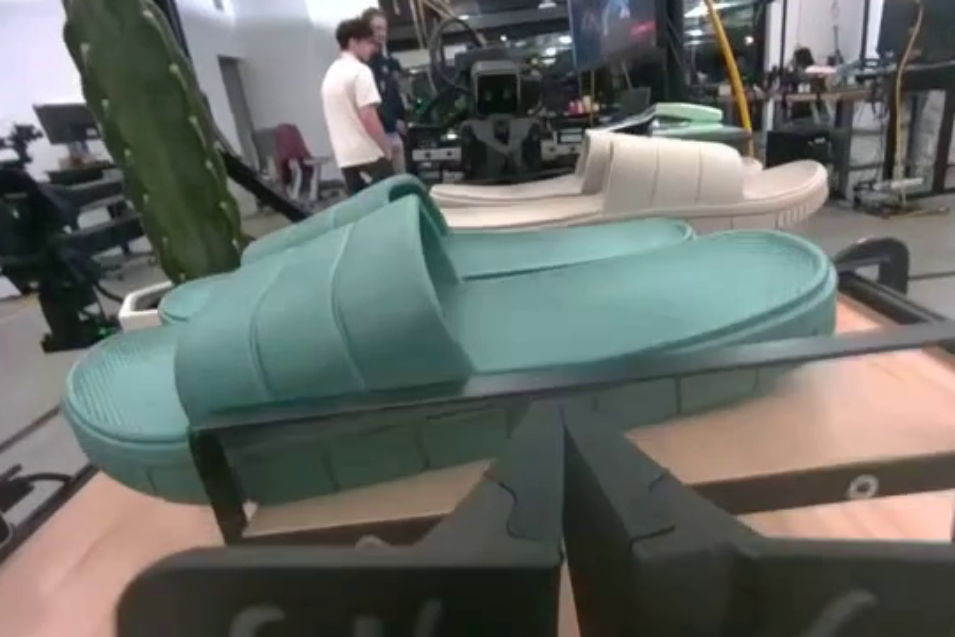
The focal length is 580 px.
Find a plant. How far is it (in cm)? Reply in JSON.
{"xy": [144, 96], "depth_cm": 37.4}
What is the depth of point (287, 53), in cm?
485.7
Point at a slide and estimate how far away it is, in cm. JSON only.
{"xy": [352, 319], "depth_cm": 15.0}
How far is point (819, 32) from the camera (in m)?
4.915
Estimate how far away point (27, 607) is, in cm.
34.0
